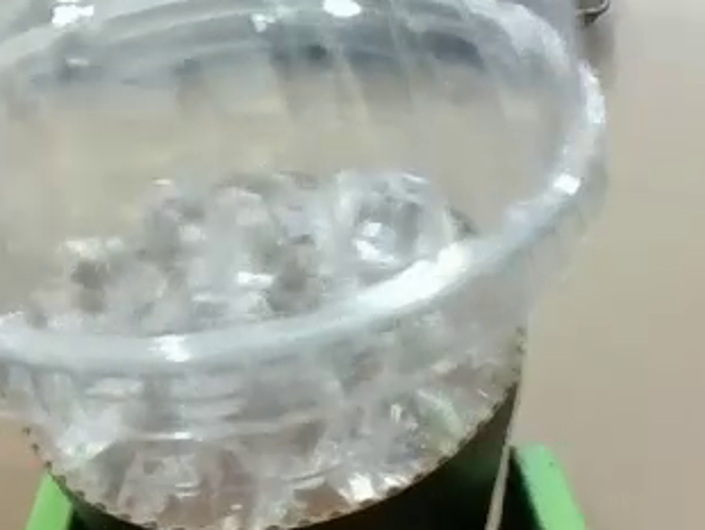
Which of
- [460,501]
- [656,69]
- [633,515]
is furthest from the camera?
[656,69]

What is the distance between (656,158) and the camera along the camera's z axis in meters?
0.338

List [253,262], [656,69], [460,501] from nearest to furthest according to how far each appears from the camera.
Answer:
[253,262]
[460,501]
[656,69]

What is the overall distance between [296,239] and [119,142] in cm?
2.0

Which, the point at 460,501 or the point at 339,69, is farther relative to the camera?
the point at 460,501

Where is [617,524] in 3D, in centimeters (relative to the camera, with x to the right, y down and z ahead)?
(7.0, 7.0, 20.5)

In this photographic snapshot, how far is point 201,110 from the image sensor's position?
0.077 meters

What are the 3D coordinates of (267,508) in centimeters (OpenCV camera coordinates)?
(-0.9, 2.6, 8.6)

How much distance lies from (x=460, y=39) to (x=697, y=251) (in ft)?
0.785

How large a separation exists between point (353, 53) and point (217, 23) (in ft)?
0.044

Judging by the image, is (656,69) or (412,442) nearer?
(412,442)

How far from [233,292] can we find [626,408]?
0.623ft

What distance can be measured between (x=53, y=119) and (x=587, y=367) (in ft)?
0.681

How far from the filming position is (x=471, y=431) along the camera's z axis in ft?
0.307

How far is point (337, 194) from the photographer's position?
0.077m

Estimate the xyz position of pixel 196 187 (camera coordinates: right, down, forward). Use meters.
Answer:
(-0.015, -0.007, 0.077)

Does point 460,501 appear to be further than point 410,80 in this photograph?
Yes

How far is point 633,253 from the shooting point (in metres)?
0.290

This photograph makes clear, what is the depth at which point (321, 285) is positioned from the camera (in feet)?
0.244

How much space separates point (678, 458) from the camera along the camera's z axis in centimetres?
21.7

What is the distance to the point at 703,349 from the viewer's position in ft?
0.814

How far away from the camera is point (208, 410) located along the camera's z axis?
0.250 ft
